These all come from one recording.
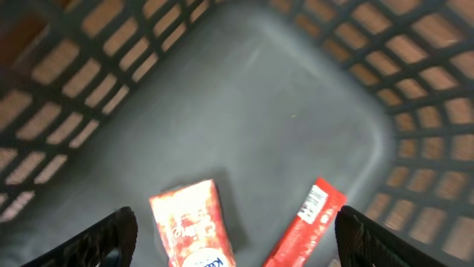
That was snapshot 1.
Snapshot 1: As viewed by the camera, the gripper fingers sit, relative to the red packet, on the left.
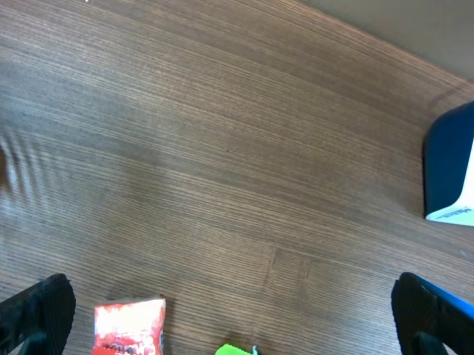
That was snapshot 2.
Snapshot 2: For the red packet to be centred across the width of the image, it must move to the right.
